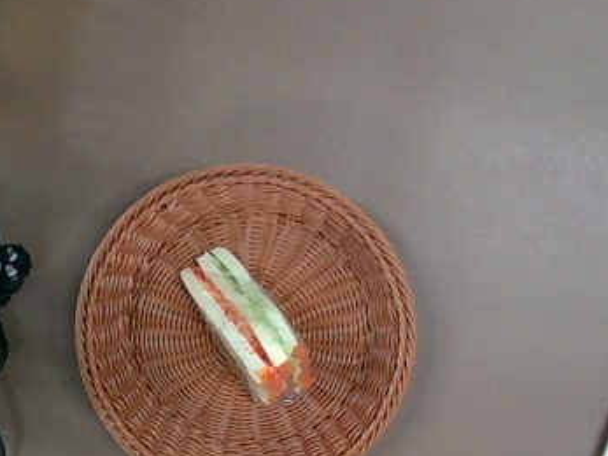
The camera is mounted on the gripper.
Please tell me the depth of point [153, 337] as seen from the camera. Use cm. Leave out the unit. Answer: 62.4
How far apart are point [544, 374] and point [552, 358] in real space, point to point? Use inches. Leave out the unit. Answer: 0.7
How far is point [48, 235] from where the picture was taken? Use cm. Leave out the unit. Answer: 63.6
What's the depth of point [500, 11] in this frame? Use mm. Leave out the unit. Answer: 620
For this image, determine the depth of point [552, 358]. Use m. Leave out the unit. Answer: 0.629
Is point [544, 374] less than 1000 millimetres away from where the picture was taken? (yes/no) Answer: yes
